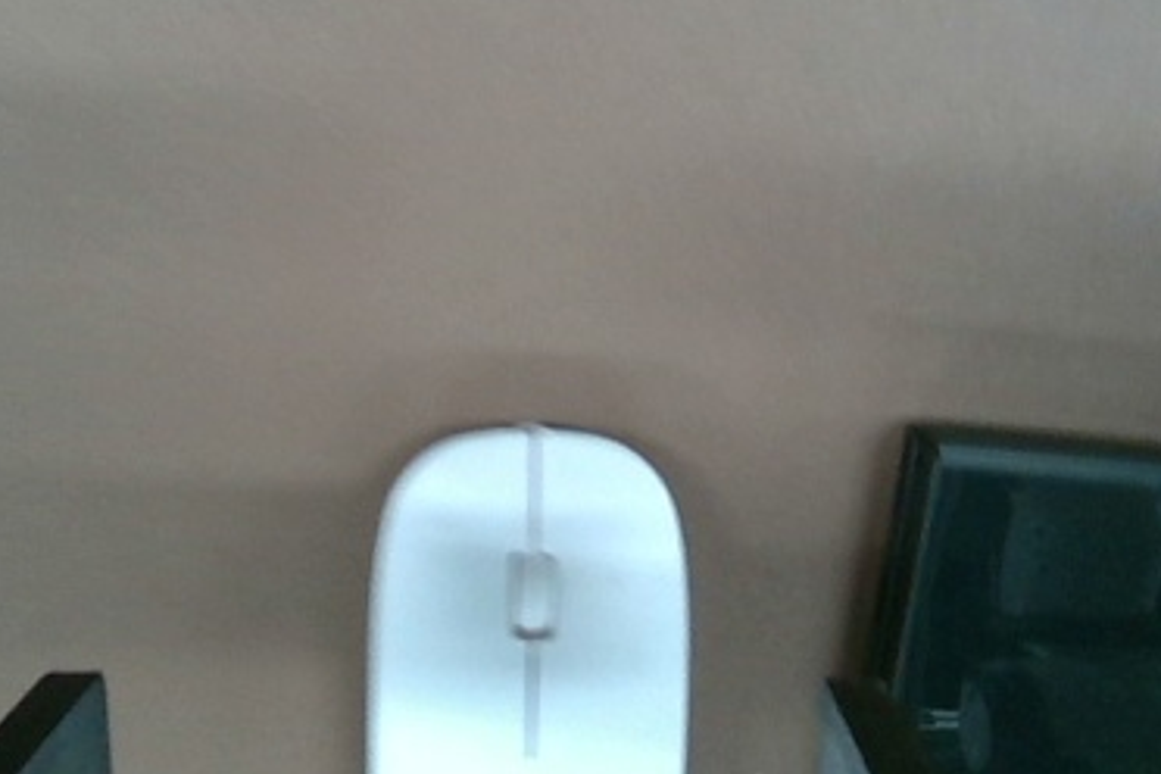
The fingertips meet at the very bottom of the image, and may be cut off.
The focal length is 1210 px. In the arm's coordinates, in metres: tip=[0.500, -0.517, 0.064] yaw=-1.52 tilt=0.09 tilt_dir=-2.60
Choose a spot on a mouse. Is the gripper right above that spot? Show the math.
Mouse: at (525, 722)
Going straight down, the gripper lands at: (469, 610)
Error right in the picture: about 0.009 m
Error up in the picture: about -0.020 m
Picture right, in the arm's axes = (cos(yaw), sin(yaw)) = (cos(-1.52), sin(-1.52)) = (0.051, -0.999)
Picture up, in the arm's axes = (-sin(yaw), cos(yaw)) = (0.999, 0.051)
Move = error right * picture right + error up * picture up = 0.009 * (0.051, -0.999) + (-0.020) * (0.999, 0.051) = (-0.020, -0.010) m
Target = tip + move = (0.500, -0.517) + (-0.020, -0.010) = (0.480, -0.527) m
Length of the move = sqrt((-0.020)^2 + (-0.010)^2) = 0.022 m
Lined up (within 0.02 m)? 0.022 >= 0.02, so no
